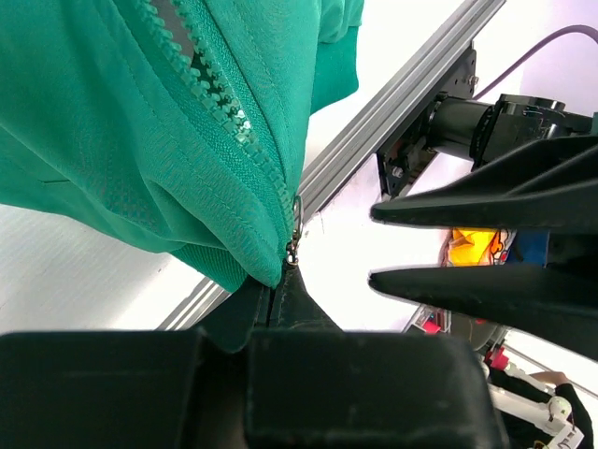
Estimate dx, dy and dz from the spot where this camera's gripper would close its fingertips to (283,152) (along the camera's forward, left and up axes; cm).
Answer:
(-2.3, -0.2, 4.3)

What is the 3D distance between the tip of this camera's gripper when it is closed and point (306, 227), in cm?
19.0

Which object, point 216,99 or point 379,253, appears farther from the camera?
point 379,253

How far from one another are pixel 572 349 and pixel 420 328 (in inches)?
28.72

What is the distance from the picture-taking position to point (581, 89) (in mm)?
577

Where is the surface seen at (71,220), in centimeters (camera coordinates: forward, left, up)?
(18.6, 11.3, 0.4)

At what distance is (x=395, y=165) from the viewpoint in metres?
0.410

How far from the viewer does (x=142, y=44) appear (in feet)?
0.368

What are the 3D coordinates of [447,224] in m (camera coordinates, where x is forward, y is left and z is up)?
(0.108, -0.046, 0.001)

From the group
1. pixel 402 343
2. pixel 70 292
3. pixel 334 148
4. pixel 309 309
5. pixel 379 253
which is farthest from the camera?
pixel 379 253

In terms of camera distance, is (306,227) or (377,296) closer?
(306,227)

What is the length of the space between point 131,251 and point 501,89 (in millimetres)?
603

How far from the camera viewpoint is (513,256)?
67.5 centimetres

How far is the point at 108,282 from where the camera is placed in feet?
0.711

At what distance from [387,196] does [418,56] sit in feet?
0.496

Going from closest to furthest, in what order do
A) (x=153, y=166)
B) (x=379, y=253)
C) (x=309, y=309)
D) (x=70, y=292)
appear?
(x=309, y=309) → (x=153, y=166) → (x=70, y=292) → (x=379, y=253)

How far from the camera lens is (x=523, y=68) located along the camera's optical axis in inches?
23.92

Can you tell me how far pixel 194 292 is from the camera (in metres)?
0.272

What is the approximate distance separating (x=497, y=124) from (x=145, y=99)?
0.349m

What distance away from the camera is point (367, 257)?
18.49 inches

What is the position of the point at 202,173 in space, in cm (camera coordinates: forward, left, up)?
(11.3, 2.8, 1.7)

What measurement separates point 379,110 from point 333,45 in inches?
4.42

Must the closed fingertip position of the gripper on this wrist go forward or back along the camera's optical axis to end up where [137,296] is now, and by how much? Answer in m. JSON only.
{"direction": "forward", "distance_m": 0.086}

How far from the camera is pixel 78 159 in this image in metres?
0.138

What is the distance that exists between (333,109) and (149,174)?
218 mm

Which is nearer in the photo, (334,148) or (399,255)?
(334,148)

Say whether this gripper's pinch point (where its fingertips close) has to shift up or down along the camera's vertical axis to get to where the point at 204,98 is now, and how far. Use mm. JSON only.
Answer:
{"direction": "up", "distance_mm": 56}
